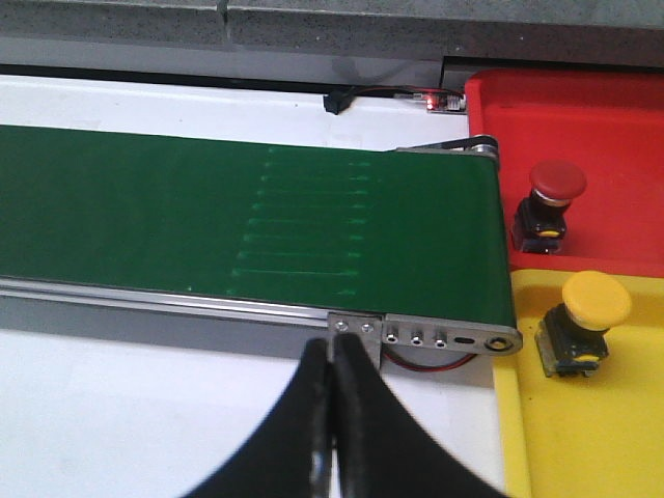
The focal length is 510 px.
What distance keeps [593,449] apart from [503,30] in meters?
0.351

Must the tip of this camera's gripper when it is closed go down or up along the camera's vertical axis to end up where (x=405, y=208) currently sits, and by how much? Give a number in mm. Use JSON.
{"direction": "up", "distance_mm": 52}

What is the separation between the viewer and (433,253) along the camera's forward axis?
323mm

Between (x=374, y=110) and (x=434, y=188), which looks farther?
(x=374, y=110)

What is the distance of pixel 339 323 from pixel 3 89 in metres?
0.502

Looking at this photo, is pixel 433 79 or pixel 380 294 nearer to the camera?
pixel 380 294

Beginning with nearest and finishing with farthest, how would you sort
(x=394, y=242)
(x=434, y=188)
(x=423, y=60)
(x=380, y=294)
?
(x=380, y=294)
(x=394, y=242)
(x=434, y=188)
(x=423, y=60)

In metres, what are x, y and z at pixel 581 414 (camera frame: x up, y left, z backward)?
(-0.111, -0.154, -0.321)

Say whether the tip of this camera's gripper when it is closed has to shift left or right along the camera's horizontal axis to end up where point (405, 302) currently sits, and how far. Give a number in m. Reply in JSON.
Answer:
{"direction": "right", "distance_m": 0.041}

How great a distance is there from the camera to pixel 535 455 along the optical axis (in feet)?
1.004

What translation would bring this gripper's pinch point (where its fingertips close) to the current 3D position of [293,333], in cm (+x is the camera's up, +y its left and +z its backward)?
(-3.8, 3.1, -25.2)

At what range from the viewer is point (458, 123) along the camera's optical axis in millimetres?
518

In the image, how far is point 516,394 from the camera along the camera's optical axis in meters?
0.307

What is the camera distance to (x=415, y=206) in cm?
35.0

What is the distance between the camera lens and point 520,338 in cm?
29.0

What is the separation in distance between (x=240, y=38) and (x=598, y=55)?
1.115 ft

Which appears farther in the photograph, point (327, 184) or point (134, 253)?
point (327, 184)

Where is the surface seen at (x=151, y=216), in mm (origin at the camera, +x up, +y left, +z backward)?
(15, 127, -353)

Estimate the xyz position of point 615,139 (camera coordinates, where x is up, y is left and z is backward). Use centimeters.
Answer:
(9.4, -26.9, -49.1)

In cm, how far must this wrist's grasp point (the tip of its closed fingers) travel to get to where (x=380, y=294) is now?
19.0

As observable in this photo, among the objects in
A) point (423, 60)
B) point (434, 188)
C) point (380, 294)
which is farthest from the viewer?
point (423, 60)

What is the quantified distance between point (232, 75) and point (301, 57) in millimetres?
85

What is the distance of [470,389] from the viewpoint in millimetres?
338

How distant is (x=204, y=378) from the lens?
0.349 meters

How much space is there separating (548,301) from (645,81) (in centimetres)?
27.3

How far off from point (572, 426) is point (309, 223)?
20.9cm

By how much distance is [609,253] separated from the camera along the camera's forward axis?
0.405 m
